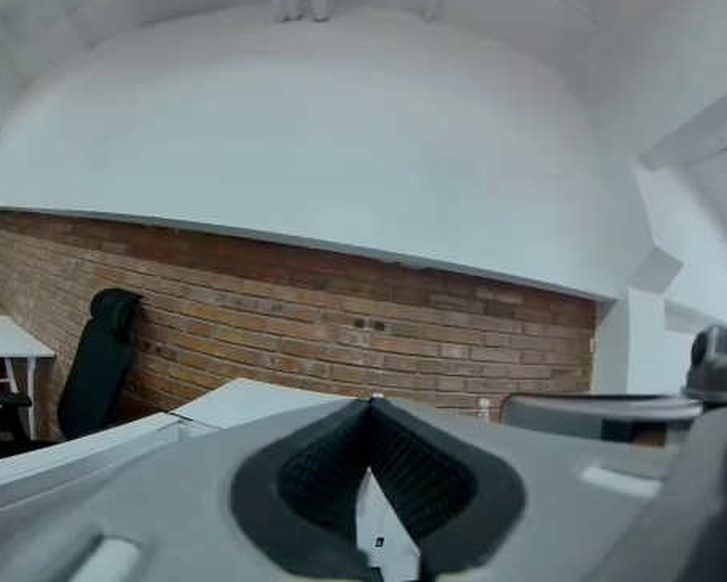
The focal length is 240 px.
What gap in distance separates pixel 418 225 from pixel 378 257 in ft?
0.55

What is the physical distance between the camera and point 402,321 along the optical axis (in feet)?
2.72

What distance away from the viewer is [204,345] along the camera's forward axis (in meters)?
0.77

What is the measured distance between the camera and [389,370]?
0.80 metres

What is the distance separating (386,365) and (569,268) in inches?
32.17

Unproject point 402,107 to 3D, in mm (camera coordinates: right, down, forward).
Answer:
(154, -744, 822)

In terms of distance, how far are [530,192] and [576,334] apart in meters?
0.68

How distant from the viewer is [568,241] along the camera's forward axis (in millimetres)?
792

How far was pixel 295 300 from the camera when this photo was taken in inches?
32.05

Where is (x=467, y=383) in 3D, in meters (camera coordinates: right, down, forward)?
(0.381, 0.343, 0.811)

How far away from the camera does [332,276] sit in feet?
2.74

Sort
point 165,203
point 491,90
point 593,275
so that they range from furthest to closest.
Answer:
point 491,90, point 593,275, point 165,203

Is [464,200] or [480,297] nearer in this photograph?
[464,200]

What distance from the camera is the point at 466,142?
2.684ft

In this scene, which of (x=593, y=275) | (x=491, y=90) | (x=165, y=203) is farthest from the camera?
(x=491, y=90)

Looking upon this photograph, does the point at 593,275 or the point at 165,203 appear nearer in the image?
the point at 165,203

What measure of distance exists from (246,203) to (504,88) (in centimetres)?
137.8

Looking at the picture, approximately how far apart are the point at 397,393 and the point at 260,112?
1.18m

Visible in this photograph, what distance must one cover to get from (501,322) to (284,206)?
0.89m

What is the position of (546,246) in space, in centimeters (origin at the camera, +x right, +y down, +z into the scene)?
(69.9, -16.8, 77.7)

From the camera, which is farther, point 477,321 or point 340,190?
point 477,321

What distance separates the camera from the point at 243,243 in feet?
2.72

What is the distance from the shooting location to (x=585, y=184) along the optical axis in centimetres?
85.7
